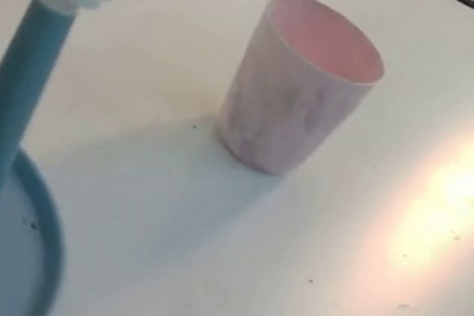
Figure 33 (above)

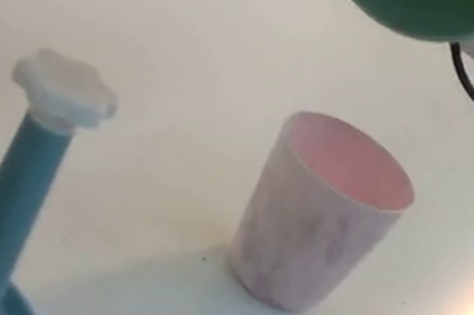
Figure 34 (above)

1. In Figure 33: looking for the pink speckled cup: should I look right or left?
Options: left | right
right
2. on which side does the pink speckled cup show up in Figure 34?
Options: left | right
right
